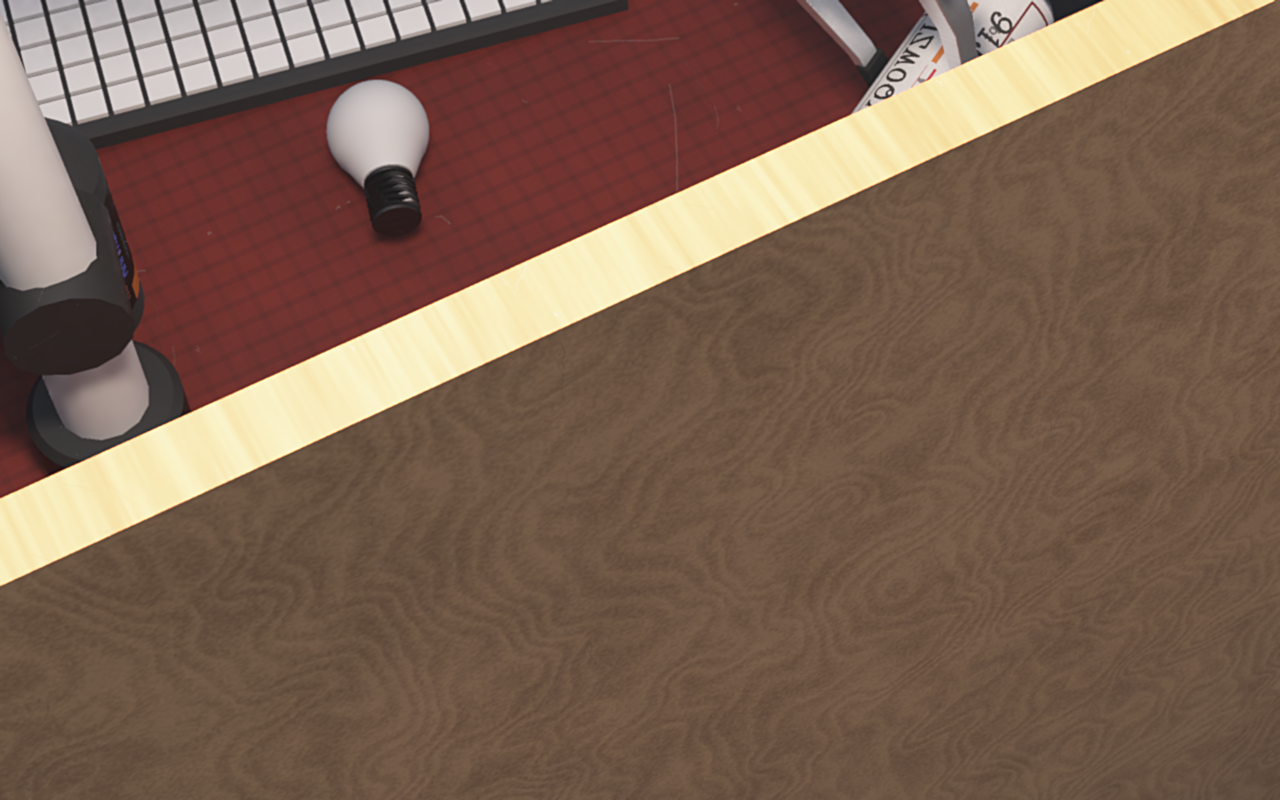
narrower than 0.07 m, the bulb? yes
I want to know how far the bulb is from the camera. 1.28 m
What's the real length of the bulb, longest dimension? 0.08 m
